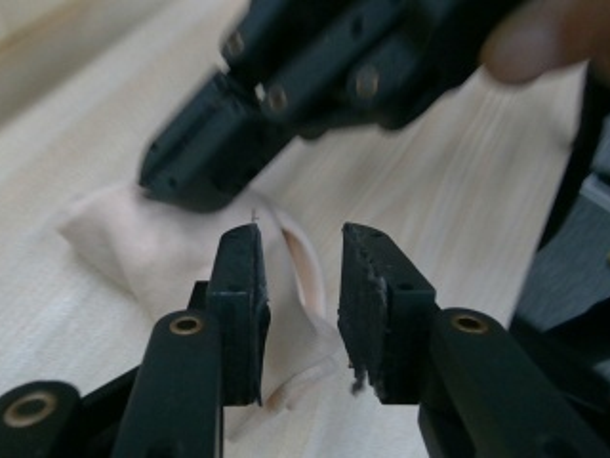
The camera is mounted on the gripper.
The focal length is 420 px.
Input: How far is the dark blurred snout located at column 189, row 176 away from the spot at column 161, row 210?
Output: About 2.1 cm apart.
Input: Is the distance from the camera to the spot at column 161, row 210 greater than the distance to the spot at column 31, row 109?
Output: Nope
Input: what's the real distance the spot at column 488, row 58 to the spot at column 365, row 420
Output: ~11.7 cm
